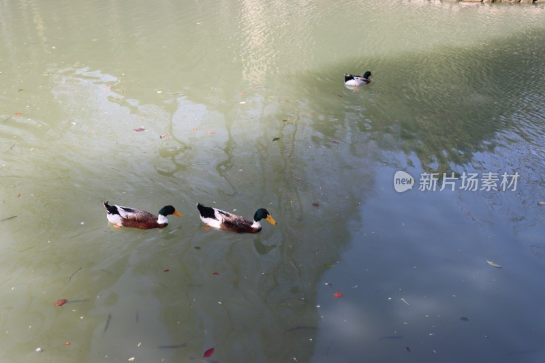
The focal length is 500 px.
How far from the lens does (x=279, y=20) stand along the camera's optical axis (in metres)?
15.1

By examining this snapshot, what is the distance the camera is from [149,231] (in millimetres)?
5480

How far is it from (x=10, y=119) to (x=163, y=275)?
194 inches

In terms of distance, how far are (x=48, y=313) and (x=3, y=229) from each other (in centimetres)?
153

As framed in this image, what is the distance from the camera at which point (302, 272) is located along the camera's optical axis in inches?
198

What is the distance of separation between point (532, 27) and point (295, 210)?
497 inches

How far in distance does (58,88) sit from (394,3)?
41.3 ft

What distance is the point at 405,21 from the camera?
1529 centimetres

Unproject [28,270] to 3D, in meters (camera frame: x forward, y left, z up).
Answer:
(4.91, 2.42, -0.88)

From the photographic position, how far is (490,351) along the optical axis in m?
4.28

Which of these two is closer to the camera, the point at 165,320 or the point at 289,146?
the point at 165,320

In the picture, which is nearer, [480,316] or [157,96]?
[480,316]

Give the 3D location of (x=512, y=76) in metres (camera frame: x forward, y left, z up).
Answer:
(10.84, -5.25, 2.30)

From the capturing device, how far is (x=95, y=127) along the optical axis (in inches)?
315

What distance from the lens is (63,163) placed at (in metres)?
6.83

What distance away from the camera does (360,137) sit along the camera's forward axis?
799cm

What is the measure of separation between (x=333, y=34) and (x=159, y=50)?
16.1 feet

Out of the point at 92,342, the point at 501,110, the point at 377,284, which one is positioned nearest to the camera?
the point at 92,342

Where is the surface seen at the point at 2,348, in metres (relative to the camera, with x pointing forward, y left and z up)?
(4.09, 2.23, -1.38)

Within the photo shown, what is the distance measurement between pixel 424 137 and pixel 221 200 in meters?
3.77

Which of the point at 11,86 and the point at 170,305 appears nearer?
the point at 170,305

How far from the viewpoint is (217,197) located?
20.3 ft

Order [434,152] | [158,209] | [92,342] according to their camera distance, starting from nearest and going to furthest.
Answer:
[92,342], [158,209], [434,152]
